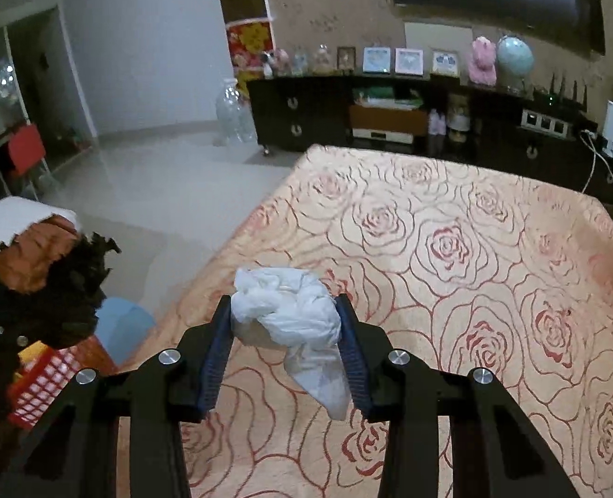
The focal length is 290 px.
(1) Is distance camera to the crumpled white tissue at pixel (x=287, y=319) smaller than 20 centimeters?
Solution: yep
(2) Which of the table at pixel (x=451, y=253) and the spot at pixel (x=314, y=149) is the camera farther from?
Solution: spot at pixel (x=314, y=149)
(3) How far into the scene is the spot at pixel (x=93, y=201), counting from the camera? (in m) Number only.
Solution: 1.48
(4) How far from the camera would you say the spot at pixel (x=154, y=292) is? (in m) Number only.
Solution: 0.85
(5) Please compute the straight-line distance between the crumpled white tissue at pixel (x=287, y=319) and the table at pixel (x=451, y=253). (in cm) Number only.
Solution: 27
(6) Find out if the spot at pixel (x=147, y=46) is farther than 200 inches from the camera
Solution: nope
